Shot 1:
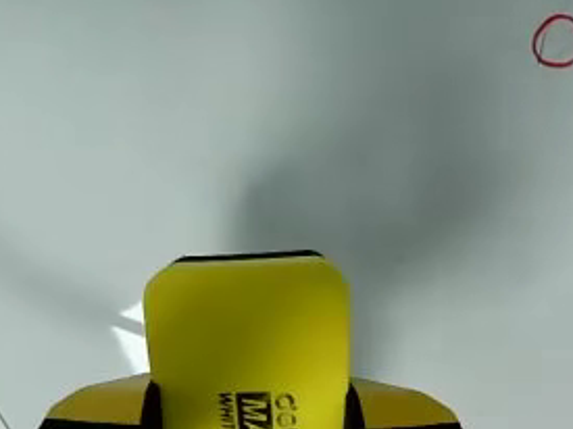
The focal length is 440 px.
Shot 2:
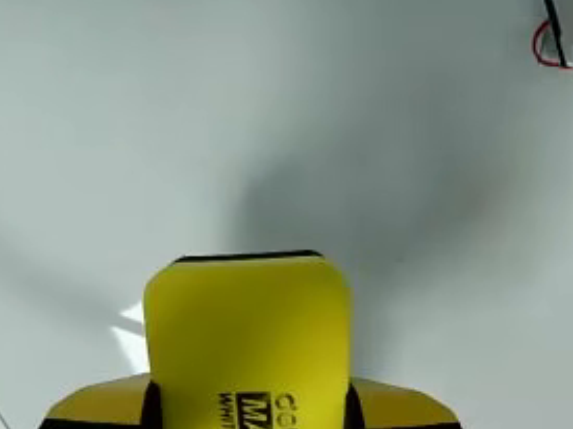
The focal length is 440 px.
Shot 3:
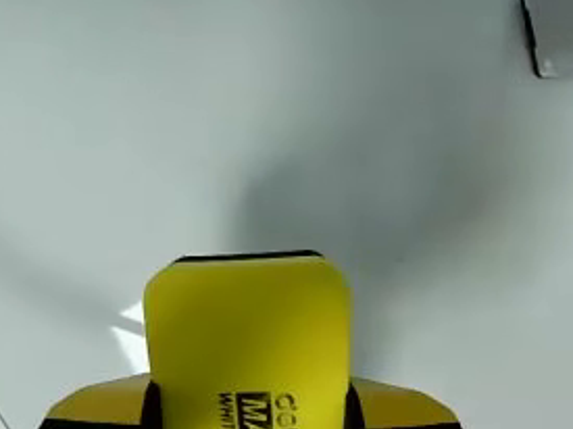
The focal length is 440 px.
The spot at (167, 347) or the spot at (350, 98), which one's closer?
spot at (167, 347)
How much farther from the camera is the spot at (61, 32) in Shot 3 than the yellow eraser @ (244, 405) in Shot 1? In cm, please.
7.9
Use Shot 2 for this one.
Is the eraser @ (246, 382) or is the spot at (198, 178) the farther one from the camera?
spot at (198, 178)
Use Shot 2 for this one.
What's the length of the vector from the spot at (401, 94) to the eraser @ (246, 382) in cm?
13.0
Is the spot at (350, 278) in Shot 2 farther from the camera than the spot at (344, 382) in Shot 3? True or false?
true
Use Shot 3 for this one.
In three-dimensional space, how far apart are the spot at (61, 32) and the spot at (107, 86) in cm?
3.9
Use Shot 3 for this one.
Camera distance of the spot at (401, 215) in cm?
17.7
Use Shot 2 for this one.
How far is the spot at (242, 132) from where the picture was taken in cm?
17.4
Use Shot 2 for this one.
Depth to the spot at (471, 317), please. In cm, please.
18.0
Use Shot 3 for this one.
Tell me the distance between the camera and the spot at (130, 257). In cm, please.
17.7
